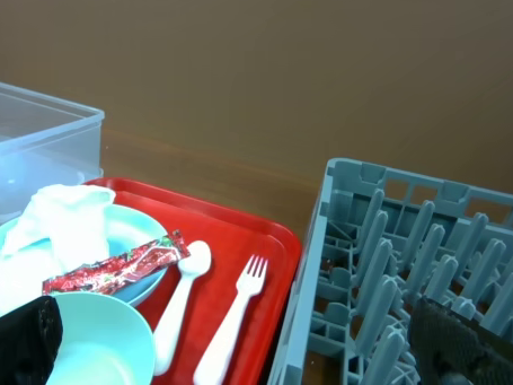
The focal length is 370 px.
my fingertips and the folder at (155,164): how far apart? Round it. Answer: No folder in this image.
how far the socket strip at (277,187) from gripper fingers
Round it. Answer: No socket strip visible.
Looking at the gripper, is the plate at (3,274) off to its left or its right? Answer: Left.
